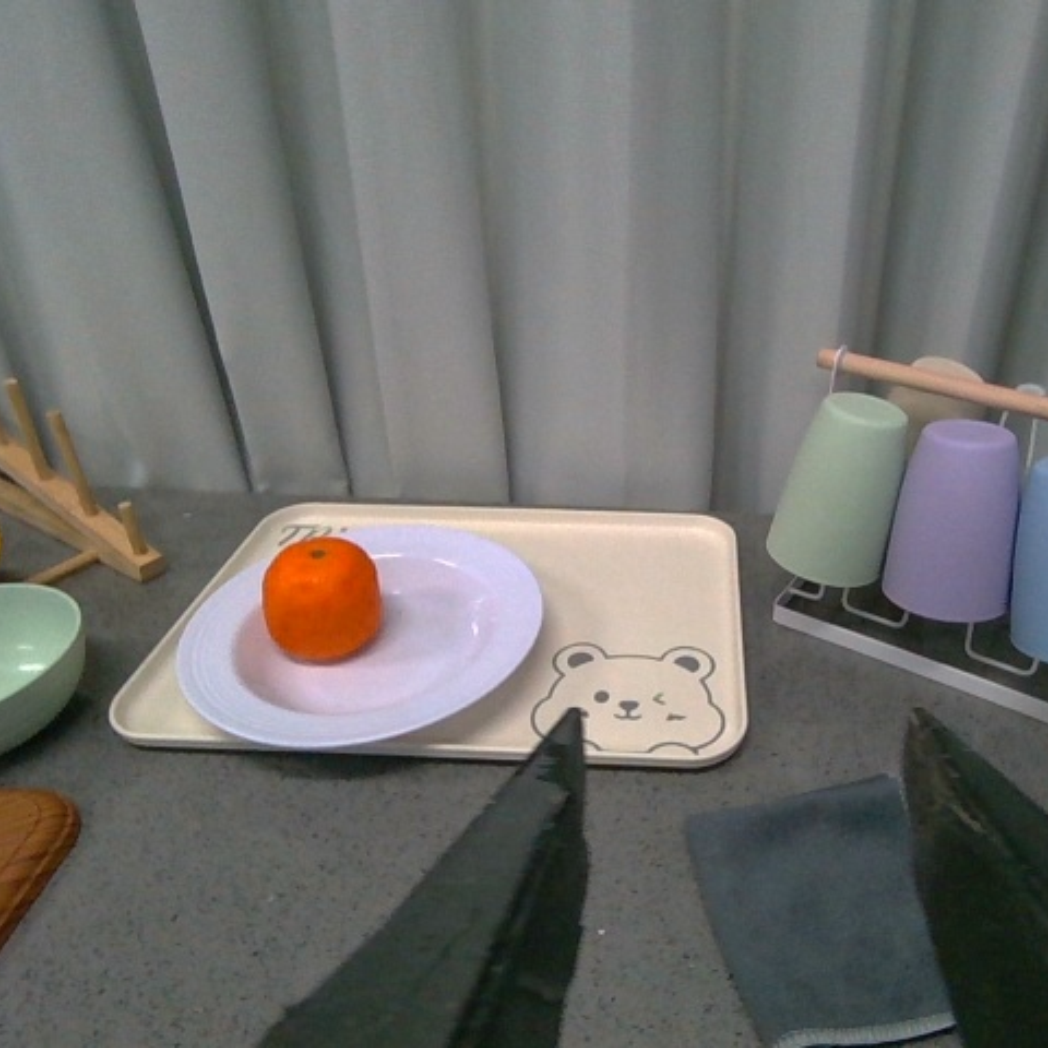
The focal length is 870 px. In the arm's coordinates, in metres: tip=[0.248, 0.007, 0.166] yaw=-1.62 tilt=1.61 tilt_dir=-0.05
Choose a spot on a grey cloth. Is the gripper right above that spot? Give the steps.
Grey cloth: pixel (817, 918)
Where the gripper would land: below the image
Gap right in the image ≈ 0.064 m
Gap up in the image ≈ 0.194 m
Image right, in the arm's axes = (cos(yaw), sin(yaw)) = (cos(-1.62), sin(-1.62)) = (-0.049, -0.999)
Image up, in the arm's axes = (-sin(yaw), cos(yaw)) = (0.999, -0.049)
Move = gap right × image right + gap up × image up = 0.064 × (-0.049, -0.999) + 0.194 × (0.999, -0.049) = (0.191, -0.073) m
Target = tip + move = (0.248, 0.007) + (0.191, -0.073) = (0.439, -0.066) m
Length of the move = √(0.191² + (-0.073)²) = 0.204 m
Lined up (within 0.02 m)? 0.204 ≥ 0.02, so no
